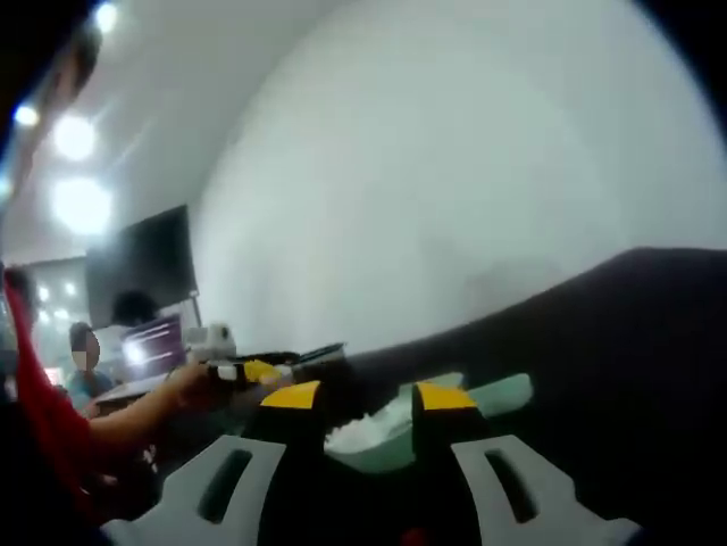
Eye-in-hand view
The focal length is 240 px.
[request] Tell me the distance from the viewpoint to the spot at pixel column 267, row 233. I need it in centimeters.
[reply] 108.6 centimeters
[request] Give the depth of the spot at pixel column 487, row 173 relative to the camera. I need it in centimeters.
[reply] 50.7 centimeters
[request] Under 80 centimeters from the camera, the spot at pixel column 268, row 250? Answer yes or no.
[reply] no
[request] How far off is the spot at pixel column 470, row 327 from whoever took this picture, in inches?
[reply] 20.7 inches
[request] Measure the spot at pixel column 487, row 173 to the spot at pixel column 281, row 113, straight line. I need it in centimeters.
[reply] 102.5 centimeters
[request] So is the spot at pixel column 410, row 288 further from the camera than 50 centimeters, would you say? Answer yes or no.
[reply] yes
